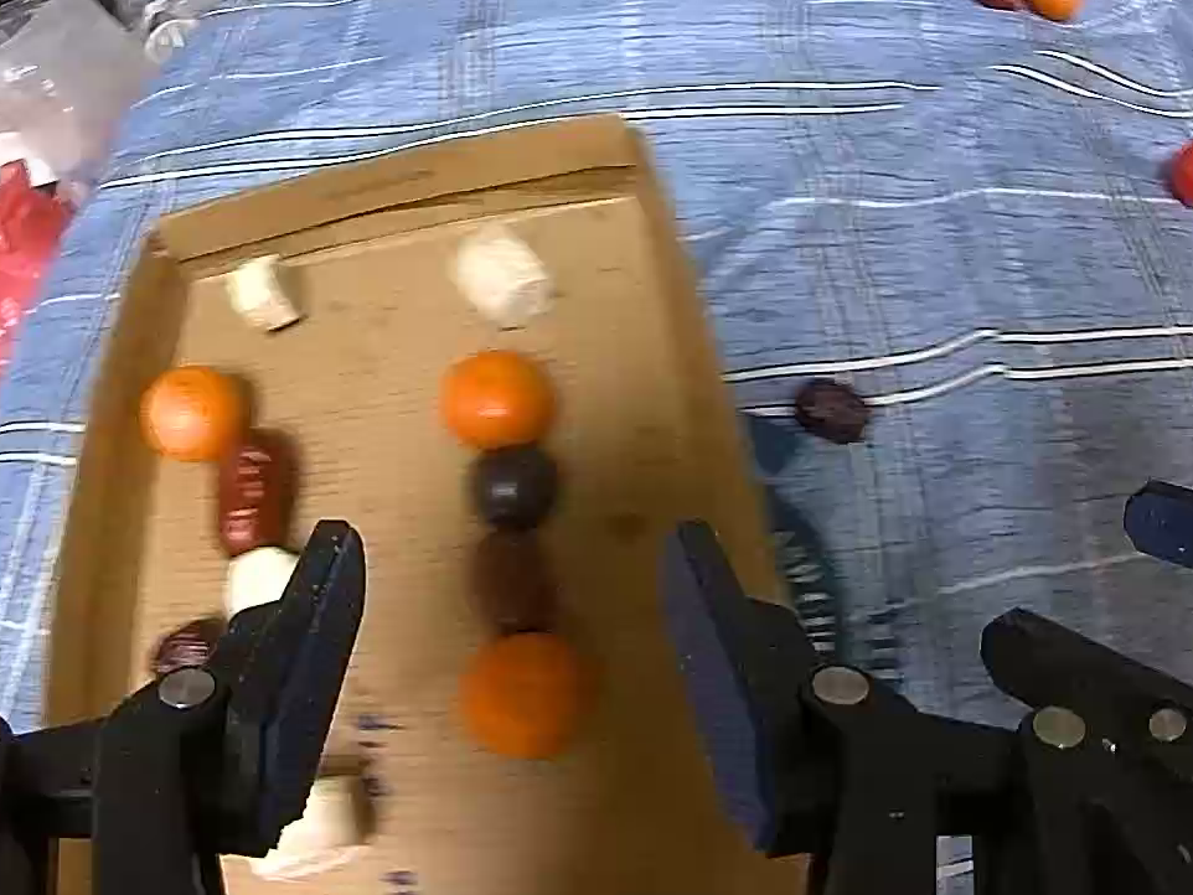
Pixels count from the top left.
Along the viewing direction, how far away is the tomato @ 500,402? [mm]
225
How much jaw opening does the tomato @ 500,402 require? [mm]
34
